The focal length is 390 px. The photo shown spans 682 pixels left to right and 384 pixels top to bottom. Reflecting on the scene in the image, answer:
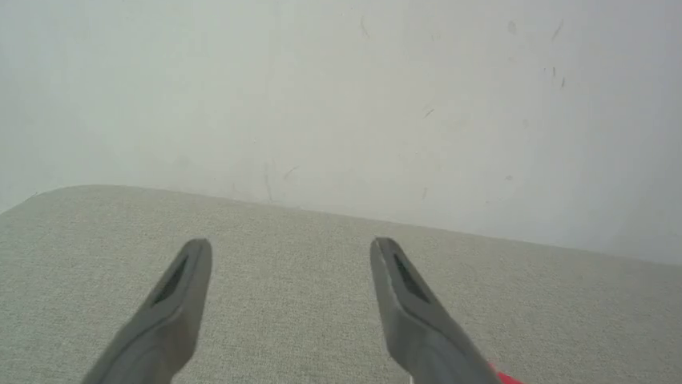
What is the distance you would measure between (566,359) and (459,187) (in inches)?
15.80

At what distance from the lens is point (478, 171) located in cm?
67.1

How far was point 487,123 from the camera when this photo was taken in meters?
0.643

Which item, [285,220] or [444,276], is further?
[285,220]

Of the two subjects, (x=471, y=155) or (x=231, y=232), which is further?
(x=471, y=155)

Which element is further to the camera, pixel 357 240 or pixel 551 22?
pixel 551 22

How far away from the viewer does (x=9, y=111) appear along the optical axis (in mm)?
626

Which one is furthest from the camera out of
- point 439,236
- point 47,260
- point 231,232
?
point 439,236

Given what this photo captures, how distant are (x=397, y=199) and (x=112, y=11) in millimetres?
536

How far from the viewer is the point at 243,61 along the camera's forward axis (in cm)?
60.5

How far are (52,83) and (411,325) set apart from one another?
0.752m

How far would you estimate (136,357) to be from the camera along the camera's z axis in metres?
0.064

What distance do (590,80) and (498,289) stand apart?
412 millimetres

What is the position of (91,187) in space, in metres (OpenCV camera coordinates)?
(-0.331, -0.006, 0.493)

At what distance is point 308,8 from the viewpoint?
0.580m

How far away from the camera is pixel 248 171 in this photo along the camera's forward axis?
2.196 ft

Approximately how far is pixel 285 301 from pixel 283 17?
1.438ft

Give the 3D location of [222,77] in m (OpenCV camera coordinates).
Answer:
(-0.186, -0.179, 0.612)

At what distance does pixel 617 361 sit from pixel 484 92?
424mm

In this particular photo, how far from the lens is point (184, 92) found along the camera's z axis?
2.033 ft

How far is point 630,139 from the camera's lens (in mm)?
655

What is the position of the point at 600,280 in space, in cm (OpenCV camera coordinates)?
(28.6, 9.8, 44.7)

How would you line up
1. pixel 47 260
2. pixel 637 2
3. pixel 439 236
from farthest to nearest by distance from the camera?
pixel 637 2 → pixel 439 236 → pixel 47 260
